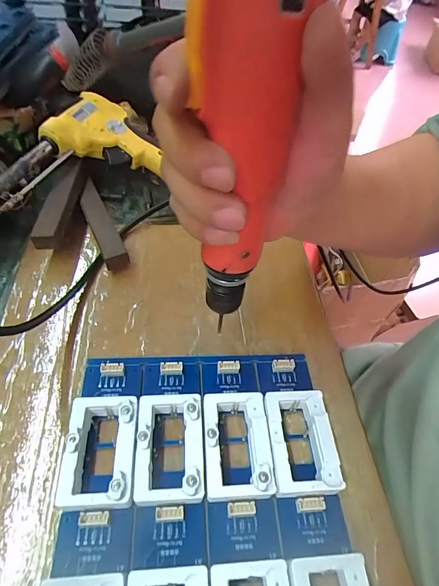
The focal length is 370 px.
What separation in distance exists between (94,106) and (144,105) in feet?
0.291

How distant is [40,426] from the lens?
0.236m

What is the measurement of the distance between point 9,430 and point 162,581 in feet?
0.427

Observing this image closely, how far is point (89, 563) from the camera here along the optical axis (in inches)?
7.61

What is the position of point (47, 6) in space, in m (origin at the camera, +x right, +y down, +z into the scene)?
(-0.268, -0.445, 0.568)

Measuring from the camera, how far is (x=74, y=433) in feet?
0.713

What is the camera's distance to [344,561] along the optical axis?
191 millimetres

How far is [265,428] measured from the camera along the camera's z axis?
0.232 m

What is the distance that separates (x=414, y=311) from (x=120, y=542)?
92.0 cm

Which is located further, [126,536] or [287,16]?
[126,536]

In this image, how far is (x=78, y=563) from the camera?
0.193 m

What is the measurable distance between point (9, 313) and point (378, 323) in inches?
32.21

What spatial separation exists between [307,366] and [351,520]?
0.328 feet

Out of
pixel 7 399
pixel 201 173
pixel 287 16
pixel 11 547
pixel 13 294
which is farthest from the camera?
pixel 13 294

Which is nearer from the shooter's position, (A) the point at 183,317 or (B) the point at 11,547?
(B) the point at 11,547

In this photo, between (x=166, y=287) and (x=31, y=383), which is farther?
(x=166, y=287)

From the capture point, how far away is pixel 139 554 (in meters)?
0.198

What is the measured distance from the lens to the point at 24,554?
196 millimetres

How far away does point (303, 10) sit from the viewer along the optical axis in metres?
0.129

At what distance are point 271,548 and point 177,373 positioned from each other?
0.119 metres

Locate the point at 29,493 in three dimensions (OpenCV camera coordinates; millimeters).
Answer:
(-111, 117, 213)

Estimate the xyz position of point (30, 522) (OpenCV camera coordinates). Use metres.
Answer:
(-0.106, 0.129, 0.205)

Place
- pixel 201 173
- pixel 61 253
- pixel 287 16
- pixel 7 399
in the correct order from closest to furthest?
pixel 287 16 → pixel 201 173 → pixel 7 399 → pixel 61 253
